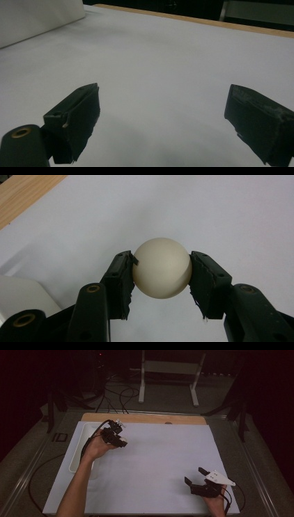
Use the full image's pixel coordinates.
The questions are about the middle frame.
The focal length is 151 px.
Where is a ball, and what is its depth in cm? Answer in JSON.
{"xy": [161, 267], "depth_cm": 9.1}
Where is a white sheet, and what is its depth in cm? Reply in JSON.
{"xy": [214, 213], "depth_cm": 23.8}
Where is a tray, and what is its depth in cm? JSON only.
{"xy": [20, 297], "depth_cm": 15.5}
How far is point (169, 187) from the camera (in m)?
0.249
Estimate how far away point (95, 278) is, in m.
0.219
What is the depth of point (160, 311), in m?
0.209
